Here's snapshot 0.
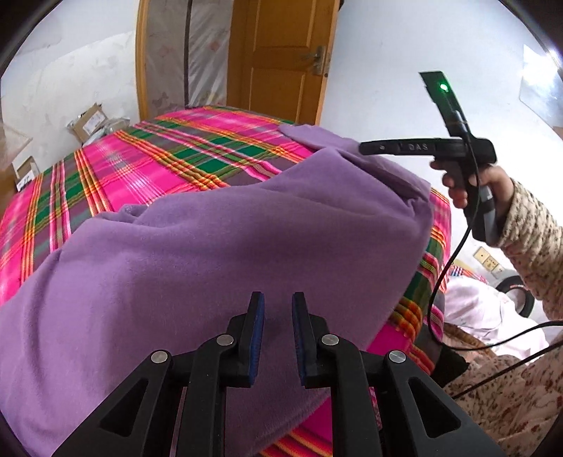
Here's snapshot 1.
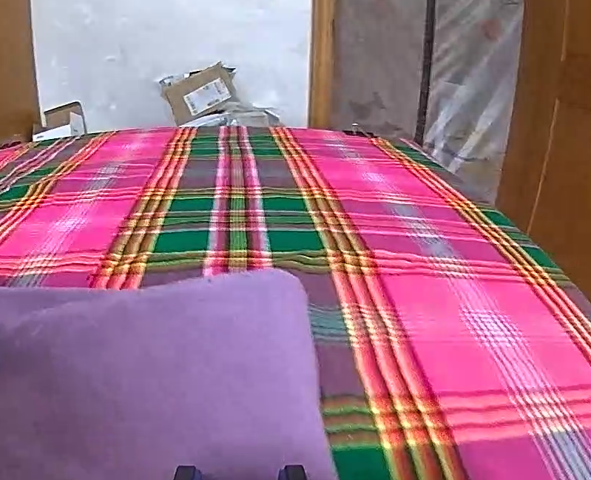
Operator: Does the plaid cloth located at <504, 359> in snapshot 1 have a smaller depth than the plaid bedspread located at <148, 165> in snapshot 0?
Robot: yes
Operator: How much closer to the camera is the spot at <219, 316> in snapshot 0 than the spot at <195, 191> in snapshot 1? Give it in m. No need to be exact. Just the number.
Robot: 0.29
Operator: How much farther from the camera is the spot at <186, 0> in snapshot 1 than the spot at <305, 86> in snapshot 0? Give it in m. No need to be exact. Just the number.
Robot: 0.18
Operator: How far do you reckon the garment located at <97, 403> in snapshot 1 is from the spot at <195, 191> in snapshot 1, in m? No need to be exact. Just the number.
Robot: 0.27
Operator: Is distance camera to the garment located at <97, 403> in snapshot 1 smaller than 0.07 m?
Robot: no
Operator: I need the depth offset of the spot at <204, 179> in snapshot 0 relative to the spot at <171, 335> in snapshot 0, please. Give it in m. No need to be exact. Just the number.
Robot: 0.16
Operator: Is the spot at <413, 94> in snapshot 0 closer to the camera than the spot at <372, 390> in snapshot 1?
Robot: no
